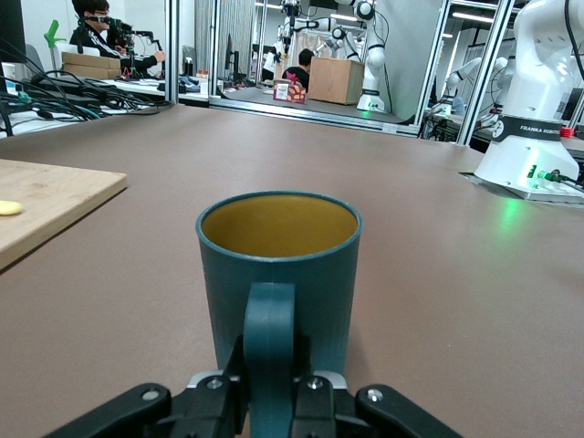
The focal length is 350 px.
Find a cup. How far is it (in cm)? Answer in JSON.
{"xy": [278, 250], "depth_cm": 20.8}
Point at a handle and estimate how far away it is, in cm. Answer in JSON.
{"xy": [268, 326], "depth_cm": 12.3}
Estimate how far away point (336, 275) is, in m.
0.148
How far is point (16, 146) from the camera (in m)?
0.570
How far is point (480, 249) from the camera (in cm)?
42.9
